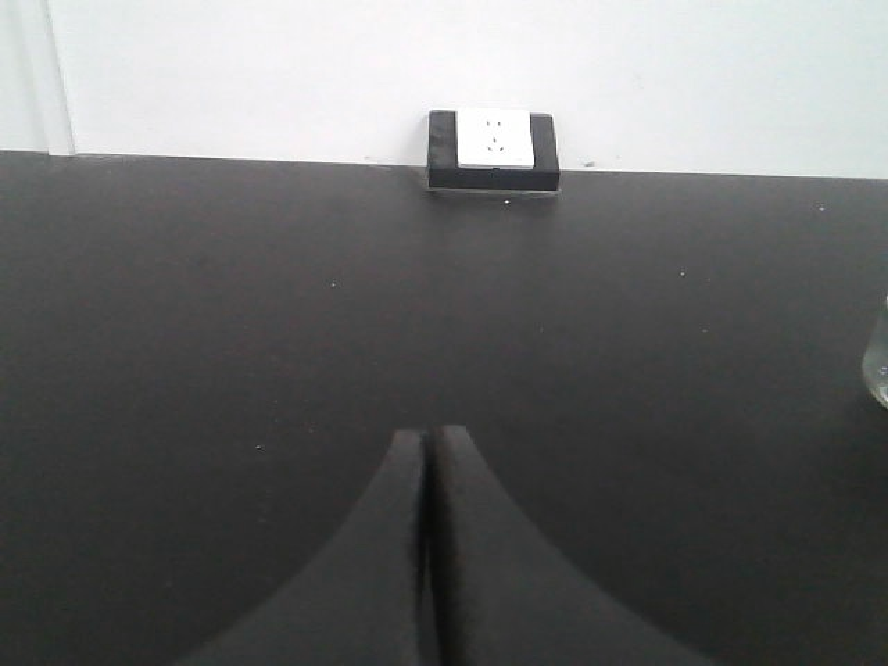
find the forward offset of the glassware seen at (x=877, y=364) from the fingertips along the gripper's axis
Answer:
I'd say 28.5 cm.
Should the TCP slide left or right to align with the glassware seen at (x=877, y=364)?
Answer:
It's right for the glassware seen at (x=877, y=364).
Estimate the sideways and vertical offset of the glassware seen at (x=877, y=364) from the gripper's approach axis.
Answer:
It's 29.1 cm to the right and 12.6 cm down in the gripper's frame.
